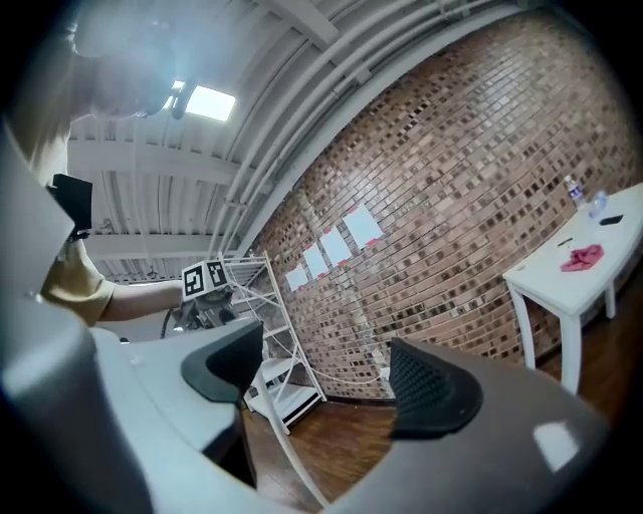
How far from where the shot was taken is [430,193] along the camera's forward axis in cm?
79.4

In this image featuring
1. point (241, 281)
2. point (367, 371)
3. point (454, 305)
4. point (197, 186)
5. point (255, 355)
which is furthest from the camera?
point (241, 281)

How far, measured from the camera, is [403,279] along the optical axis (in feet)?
3.01

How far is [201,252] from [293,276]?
1.92 metres

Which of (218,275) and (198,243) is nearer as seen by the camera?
(218,275)

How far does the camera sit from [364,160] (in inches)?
42.16

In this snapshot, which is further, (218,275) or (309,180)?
(309,180)

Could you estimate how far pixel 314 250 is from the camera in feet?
4.62

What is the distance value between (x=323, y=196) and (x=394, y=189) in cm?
63.1

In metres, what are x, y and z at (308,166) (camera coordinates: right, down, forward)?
(-0.138, -0.873, 1.448)

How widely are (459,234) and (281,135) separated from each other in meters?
1.58

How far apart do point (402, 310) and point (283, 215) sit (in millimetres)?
1511

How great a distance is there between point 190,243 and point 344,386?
302.5 cm

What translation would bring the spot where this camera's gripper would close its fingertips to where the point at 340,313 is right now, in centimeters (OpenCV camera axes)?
(15.8, 48.4, 112.8)

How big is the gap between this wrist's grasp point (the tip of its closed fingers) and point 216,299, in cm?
26.5

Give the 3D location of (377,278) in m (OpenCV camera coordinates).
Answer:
(0.389, 0.198, 1.033)

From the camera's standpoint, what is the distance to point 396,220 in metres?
0.94

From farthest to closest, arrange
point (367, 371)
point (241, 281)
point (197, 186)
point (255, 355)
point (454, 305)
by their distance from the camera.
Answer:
point (241, 281)
point (197, 186)
point (367, 371)
point (454, 305)
point (255, 355)

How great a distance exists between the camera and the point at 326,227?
1.32 m

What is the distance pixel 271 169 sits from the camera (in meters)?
1.46

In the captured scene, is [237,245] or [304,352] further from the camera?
[237,245]

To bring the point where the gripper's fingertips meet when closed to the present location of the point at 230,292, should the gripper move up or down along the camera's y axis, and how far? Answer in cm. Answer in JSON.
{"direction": "down", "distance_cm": 3.8}

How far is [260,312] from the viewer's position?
2.15m

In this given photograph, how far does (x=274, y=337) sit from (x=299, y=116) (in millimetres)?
2577

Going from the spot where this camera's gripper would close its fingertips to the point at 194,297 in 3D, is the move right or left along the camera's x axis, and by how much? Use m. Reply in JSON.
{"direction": "left", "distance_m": 0.229}

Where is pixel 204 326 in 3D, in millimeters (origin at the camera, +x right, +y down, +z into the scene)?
(-230, 149, 235)

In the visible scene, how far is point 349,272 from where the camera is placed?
1.18 m
